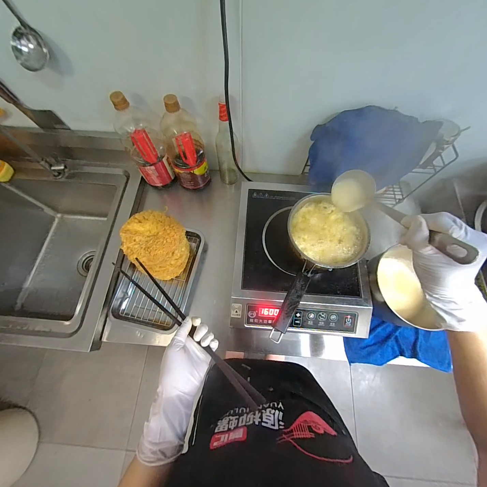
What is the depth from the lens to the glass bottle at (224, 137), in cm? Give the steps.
Edge pixels: (222, 99), (230, 184)
Physical size across the line of sight ≈ 26.4 cm
Size in pixels = √((230 − 222)² + (184 − 99)²) = 85 px
Focal length ≈ 210 px
Distance = focal length × physical size ÷ size in pixels = 210 × 26.4 ÷ 85 = 65.2 cm
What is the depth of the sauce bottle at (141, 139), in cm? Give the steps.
Edge pixels: (112, 92), (169, 184)
Physical size across the line of sight ≈ 32.4 cm
Size in pixels = √((169 − 112)² + (184 − 92)²) = 108 px
Distance = focal length × physical size ÷ size in pixels = 210 × 32.4 ÷ 108 = 63.0 cm
